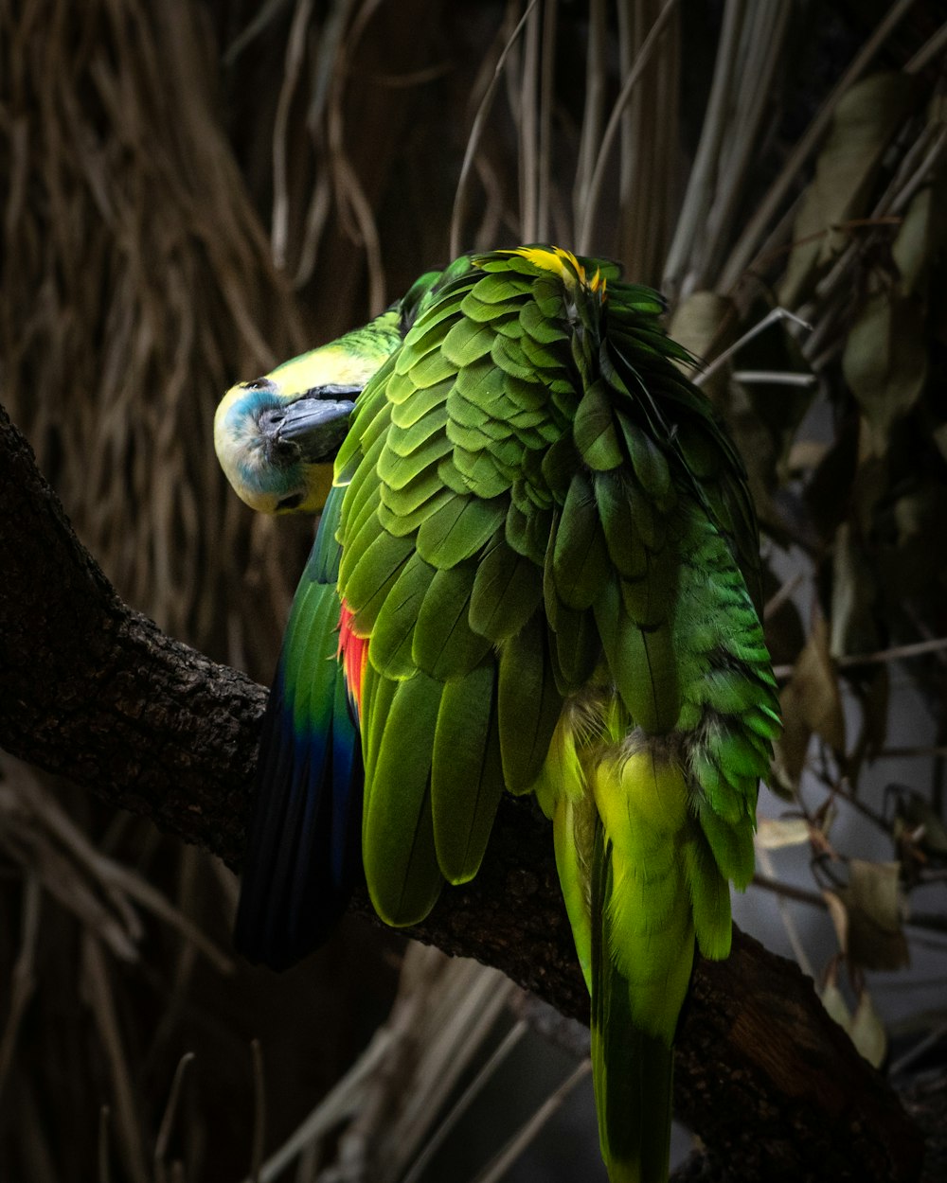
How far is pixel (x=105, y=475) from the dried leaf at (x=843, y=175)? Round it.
About 0.35 m, straight-line.
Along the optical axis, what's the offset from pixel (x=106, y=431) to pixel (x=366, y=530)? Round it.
I'd say -0.31 m.
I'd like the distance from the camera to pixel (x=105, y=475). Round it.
0.71 m from the camera.
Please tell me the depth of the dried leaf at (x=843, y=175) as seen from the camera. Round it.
The depth is 0.53 m.
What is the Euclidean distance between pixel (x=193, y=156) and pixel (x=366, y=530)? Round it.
About 0.36 m.
